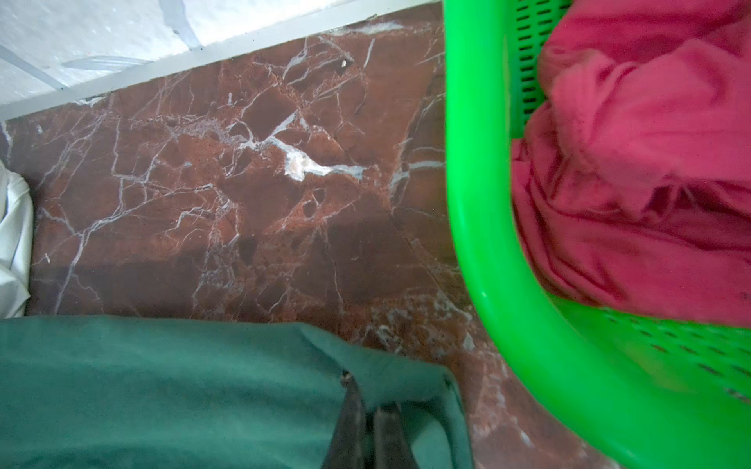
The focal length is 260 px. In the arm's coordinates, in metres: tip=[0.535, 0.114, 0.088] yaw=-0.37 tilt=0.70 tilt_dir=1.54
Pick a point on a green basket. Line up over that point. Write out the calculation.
Green basket: at (645, 383)
Spot straight below the gripper: (395, 344)
Offset right in the image ≈ 0.074 m
Offset up in the image ≈ 0.011 m (measured parallel to the ground, though from here the point appears below the landing spot)
Image right, in the arm's axes = (cos(yaw), sin(yaw)) = (cos(-0.37), sin(-0.37)) = (0.932, -0.362)
Image up, in the arm's axes = (-sin(yaw), cos(yaw)) = (0.362, 0.932)
Move = offset right × image right + offset up × image up = 0.074 × (0.932, -0.362) + 0.011 × (0.362, 0.932) = (0.073, -0.017) m
Target = tip + move = (0.535, 0.114) + (0.073, -0.017) = (0.608, 0.097) m
Length of the move = √(0.073² + (-0.017)²) = 0.075 m
Lined up before moving (within 0.02 m)? 0.075 ≥ 0.02, so no
